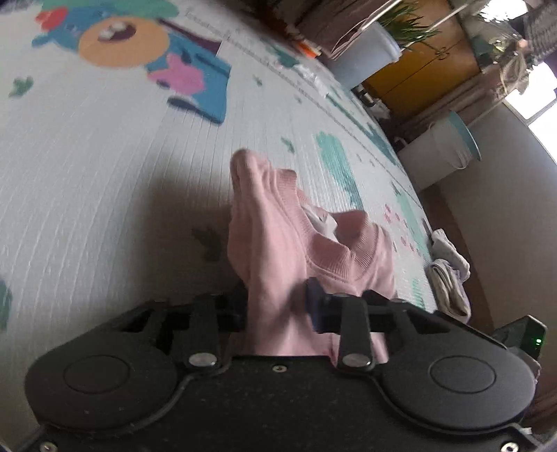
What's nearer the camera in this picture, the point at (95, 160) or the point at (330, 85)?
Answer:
The point at (95, 160).
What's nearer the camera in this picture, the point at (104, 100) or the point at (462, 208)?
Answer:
The point at (104, 100).
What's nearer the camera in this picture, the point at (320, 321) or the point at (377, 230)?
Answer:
The point at (320, 321).
